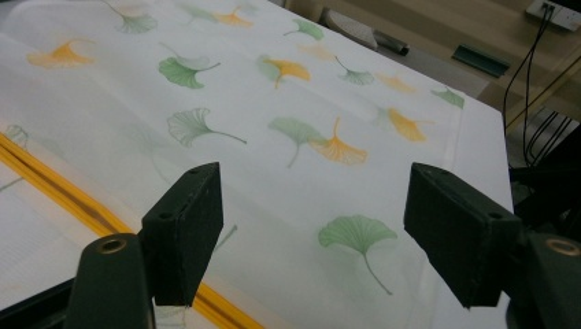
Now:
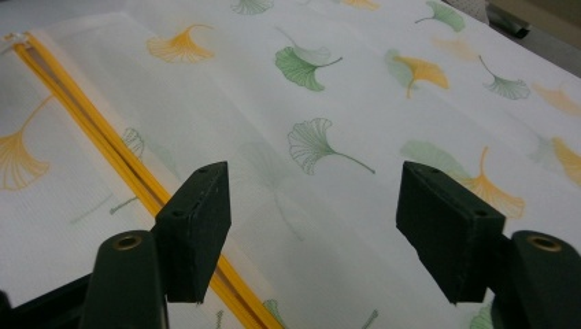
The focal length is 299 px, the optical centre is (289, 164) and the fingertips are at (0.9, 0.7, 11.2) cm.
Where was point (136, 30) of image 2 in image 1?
[13, 45]
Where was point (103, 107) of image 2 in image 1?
out of view
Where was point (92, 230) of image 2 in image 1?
out of view
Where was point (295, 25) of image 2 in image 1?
[177, 41]
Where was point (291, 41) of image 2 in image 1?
[173, 53]
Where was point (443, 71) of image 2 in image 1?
[305, 68]
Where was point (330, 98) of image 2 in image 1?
[209, 92]
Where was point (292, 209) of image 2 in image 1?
[169, 167]
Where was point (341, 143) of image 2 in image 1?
[218, 124]
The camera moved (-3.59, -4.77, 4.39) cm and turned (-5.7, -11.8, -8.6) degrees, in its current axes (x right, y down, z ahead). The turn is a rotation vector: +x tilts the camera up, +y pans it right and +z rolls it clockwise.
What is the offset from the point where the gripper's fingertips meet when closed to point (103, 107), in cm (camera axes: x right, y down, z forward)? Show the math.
Same point in image 1: out of view, so can't triangulate
Depth ≈ 18.1 cm
Right of the camera = (x − centre x) × depth ÷ focal length = (103 − 289) × 18.1 ÷ 299 = -11.3 cm
Down from the camera = (y − centre y) × depth ÷ focal length = (107 − 164) × 18.1 ÷ 299 = -3.5 cm
Offset = (right, down, depth) − fingertips = (-11.3, -3.5, 18.1) − (0.9, 0.7, 11.2) = (-12.2, -4.2, 6.9) cm
Between the fingers? no
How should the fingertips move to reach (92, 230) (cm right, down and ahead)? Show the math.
Same point in image 1: out of view, so can't triangulate
Depth ≈ 14.1 cm
Right of the camera = (x − centre x) × depth ÷ focal length = (92 − 289) × 14.1 ÷ 299 = -9.3 cm
Down from the camera = (y − centre y) × depth ÷ focal length = (230 − 164) × 14.1 ÷ 299 = 3.1 cm
Offset = (right, down, depth) − fingertips = (-9.3, 3.1, 14.1) − (0.9, 0.7, 11.2) = (-10.2, 2.4, 2.9) cm
Between the fingers? no
